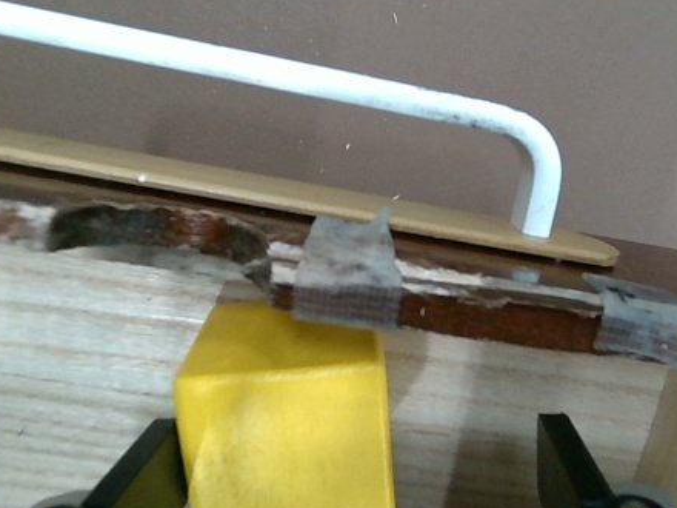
How far away does the small mustard-yellow block sit from the point where this was shot?
About 0.140 metres.
Estimate how far from the lens pixel (111, 154) is.
About 0.150 metres.
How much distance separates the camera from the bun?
I don't see a bun.
From the camera, how far is pixel (379, 127)?
About 0.285 metres.
